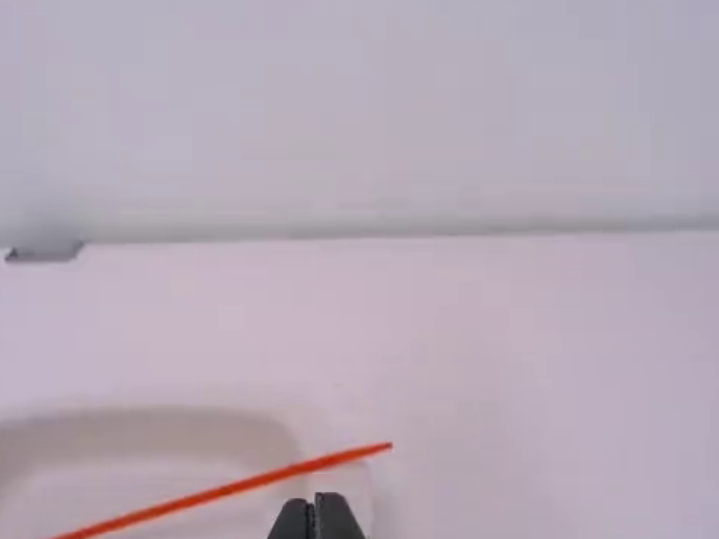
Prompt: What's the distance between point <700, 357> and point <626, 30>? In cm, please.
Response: 27.9

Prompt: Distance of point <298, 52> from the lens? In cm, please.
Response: 50.6

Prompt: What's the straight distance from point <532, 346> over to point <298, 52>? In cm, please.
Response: 30.4

